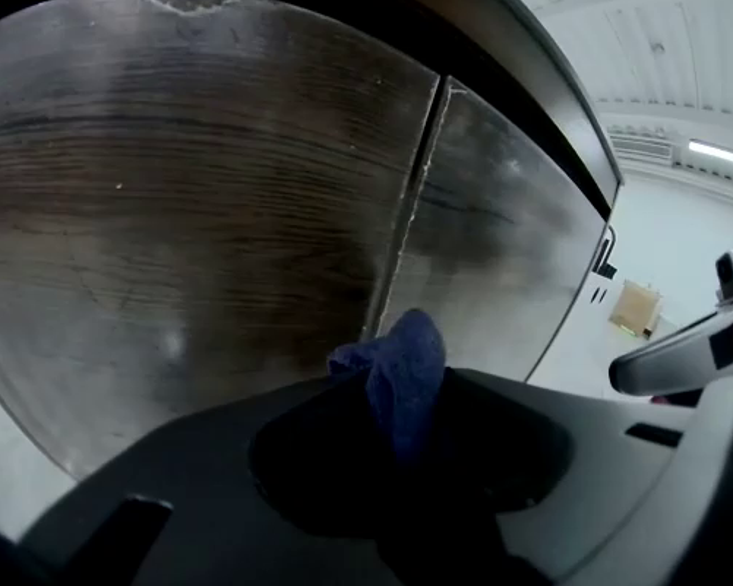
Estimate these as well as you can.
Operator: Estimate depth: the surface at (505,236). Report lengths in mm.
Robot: 150 millimeters
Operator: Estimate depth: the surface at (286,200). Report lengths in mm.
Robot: 92 millimeters
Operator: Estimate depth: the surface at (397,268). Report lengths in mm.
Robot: 130 millimeters
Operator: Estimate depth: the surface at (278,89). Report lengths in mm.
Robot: 66 millimeters
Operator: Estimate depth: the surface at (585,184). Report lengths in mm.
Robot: 164 millimeters
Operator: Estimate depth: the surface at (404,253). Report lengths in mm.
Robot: 127 millimeters
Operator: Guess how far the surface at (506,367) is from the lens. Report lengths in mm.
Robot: 280 millimeters
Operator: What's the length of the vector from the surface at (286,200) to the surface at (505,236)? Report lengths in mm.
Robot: 158 millimeters
